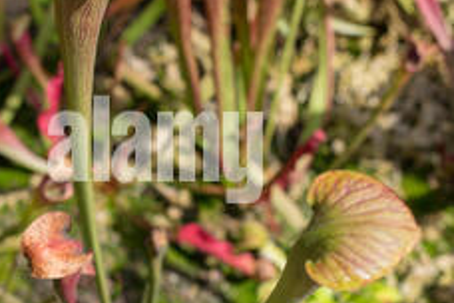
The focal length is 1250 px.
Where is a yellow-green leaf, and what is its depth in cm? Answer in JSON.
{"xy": [355, 230], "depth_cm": 51.9}
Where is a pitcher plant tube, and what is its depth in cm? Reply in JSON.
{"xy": [78, 26], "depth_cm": 51.6}
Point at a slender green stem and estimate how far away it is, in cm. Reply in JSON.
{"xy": [82, 102], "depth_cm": 55.5}
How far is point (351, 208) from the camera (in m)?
0.529
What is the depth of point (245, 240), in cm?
86.3
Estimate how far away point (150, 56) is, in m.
0.989
